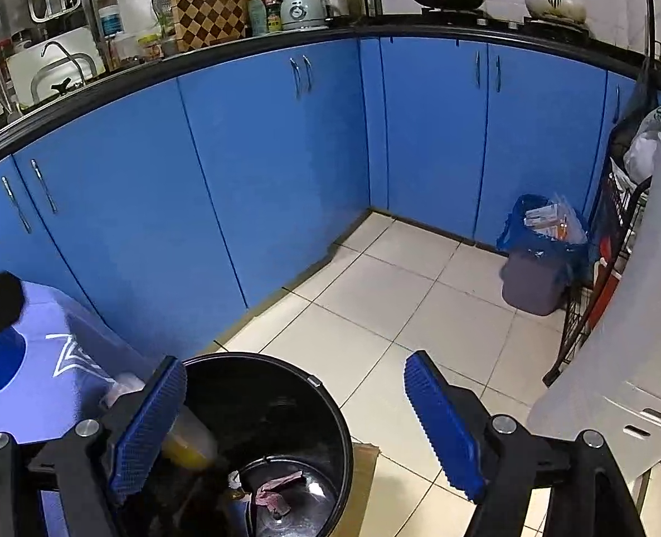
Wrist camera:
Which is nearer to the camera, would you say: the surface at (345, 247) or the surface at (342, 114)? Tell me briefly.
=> The surface at (342, 114) is closer to the camera.
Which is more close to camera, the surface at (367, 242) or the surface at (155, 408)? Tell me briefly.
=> The nearer one is the surface at (155, 408).
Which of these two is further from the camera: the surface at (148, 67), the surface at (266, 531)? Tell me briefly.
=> The surface at (148, 67), I'd say.
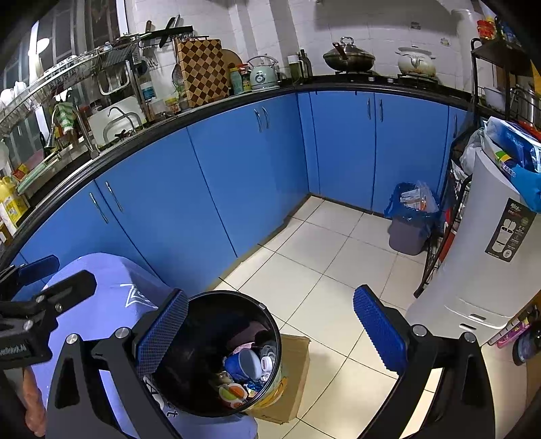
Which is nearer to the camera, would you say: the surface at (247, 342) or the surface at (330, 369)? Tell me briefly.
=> The surface at (247, 342) is closer to the camera.
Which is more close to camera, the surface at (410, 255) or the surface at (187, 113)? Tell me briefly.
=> The nearer one is the surface at (187, 113).
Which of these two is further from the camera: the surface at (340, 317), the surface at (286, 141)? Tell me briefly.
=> The surface at (286, 141), I'd say.
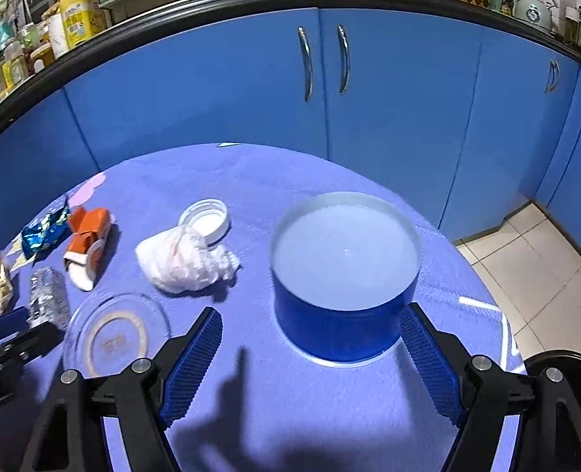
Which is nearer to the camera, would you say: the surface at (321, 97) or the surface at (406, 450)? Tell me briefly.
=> The surface at (406, 450) is closer to the camera.
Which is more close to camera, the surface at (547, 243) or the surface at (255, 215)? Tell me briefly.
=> The nearer one is the surface at (255, 215).
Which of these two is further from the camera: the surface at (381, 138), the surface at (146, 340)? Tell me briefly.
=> The surface at (381, 138), I'd say.
